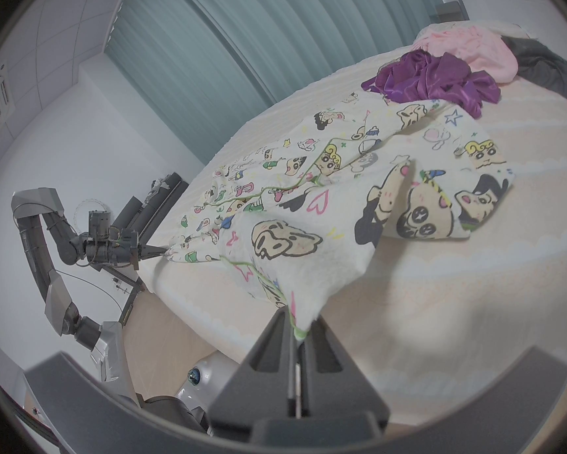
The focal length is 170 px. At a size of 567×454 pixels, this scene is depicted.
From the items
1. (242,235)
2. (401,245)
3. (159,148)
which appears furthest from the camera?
(159,148)

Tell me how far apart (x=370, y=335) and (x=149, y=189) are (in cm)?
280.2

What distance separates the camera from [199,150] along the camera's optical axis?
2.14 metres

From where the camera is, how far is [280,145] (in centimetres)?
36.7

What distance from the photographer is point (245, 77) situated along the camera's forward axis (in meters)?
1.24

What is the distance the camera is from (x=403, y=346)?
7.1cm

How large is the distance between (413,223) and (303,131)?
29.7 cm

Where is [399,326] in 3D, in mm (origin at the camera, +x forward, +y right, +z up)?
(77, 66, -58)

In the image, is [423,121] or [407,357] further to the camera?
[423,121]

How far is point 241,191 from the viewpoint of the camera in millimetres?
321

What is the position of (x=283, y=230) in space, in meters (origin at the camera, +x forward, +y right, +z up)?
(0.107, 0.000, -0.002)

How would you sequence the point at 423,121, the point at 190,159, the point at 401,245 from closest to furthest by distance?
1. the point at 401,245
2. the point at 423,121
3. the point at 190,159

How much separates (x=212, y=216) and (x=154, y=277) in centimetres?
25.5

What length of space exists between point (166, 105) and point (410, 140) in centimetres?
262.0

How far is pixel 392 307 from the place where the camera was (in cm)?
8.6

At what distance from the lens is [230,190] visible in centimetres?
35.9

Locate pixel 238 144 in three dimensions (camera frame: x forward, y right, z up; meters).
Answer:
(0.777, -0.225, 0.402)

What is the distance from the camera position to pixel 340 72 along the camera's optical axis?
72.7cm

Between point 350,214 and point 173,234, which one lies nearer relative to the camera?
point 350,214

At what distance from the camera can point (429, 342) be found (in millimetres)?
64

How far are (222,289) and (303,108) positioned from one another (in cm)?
63.4

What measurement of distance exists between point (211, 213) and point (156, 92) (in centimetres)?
238.4

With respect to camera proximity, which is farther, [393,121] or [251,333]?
[393,121]
